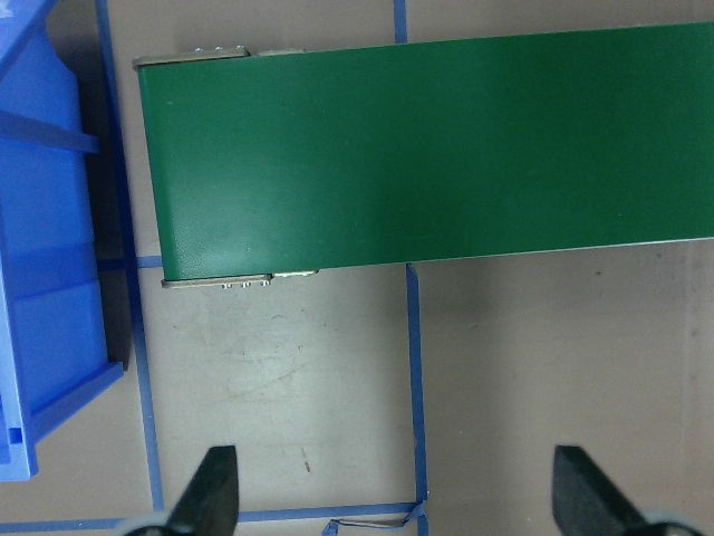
Operator: Please tell me the depth of the surface at 65,399 as seen from the camera. I need it in inches.
Robot: 14.3 inches
Operator: If I'm looking through this camera, how far away is the surface at 569,258? I need it in inches.
Robot: 17.5 inches
Operator: Tell me the distance between the camera and the surface at 543,507. I need it in inches.
Robot: 18.5 inches
Operator: Which one is farther, camera-wise: the surface at 89,440 or the surface at 257,95?
Robot: the surface at 89,440
Operator: How far away does the surface at 268,511 sit from the point where this was shot? I need it in inches.
Robot: 18.5 inches
Operator: If I'm looking through this camera, how far away is the surface at 503,326? I need it in inches.
Robot: 17.7 inches
Operator: How far from the surface at 543,507 is the surface at 257,95? I need it in inches.
Robot: 16.9 inches
